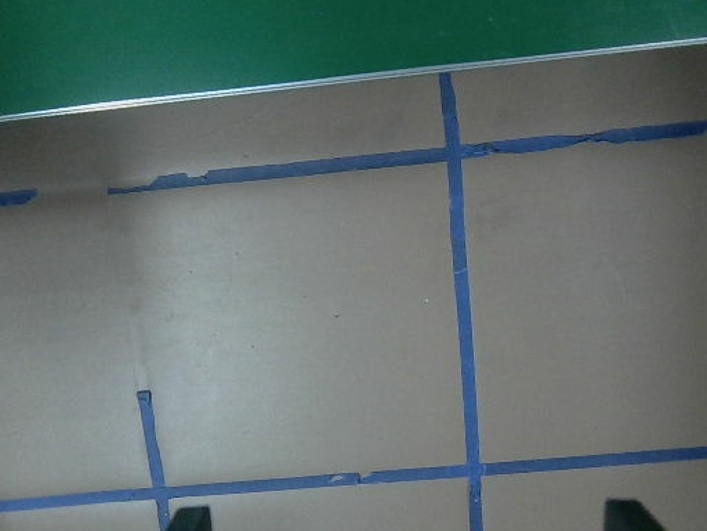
Q1. How far is the point at (591, 405) from me, looking through this camera? (Unit: m) Answer in JSON.
A1. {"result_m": 0.479}

Q2. Estimate the distance between the camera and the point at (593, 14). (Unit: m) Answer in JSON.
A2. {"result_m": 0.370}

Q3. Estimate the distance between the camera and the point at (579, 44). (Unit: m) Answer in JSON.
A3. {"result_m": 0.372}

Q4. How far does the camera sit from the point at (174, 452)? (Unit: m) Answer in JSON.
A4. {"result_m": 0.498}

Q5. What's the z-distance of the point at (252, 289) from the camera? (Unit: m) Answer in JSON.
A5. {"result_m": 0.476}

